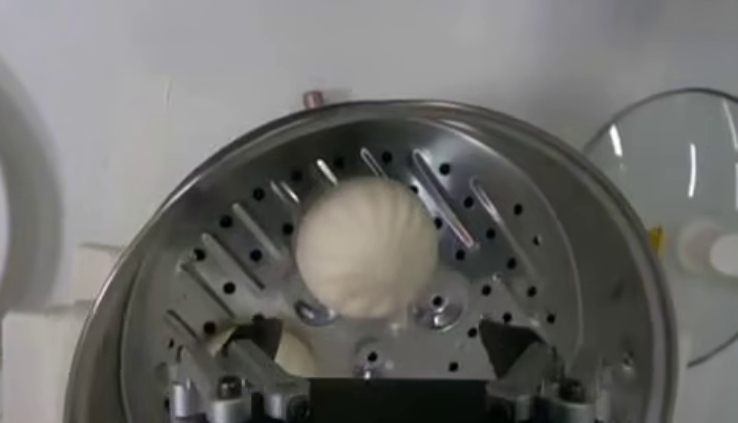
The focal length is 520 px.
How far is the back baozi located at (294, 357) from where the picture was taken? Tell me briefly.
Around 283 mm.
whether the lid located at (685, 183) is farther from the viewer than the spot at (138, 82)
yes
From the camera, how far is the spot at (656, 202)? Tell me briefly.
520 mm.
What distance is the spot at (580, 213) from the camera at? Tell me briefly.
Roughly 299 mm.
